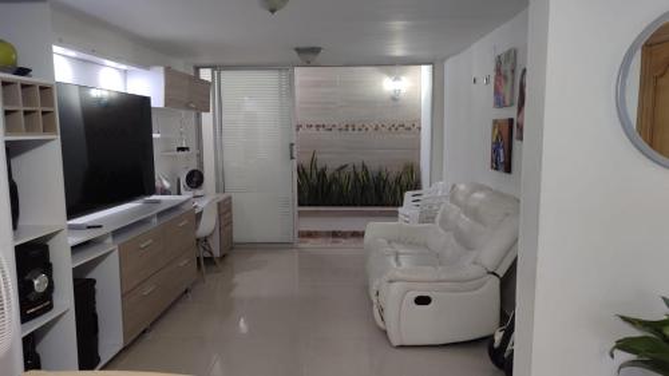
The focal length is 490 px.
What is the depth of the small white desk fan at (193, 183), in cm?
505.5
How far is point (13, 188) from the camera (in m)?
2.279
